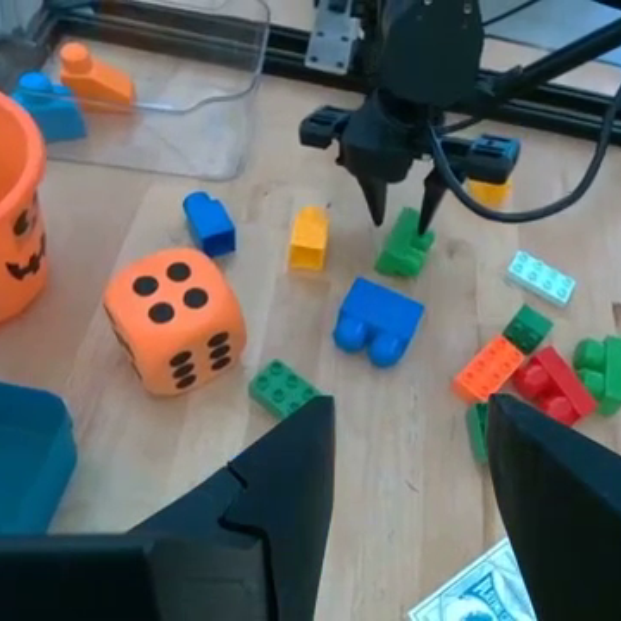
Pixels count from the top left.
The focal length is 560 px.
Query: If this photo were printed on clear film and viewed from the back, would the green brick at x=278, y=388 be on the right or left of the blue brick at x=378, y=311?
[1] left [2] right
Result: [2]
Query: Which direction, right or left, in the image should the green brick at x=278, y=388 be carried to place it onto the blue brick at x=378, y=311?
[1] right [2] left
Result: [1]
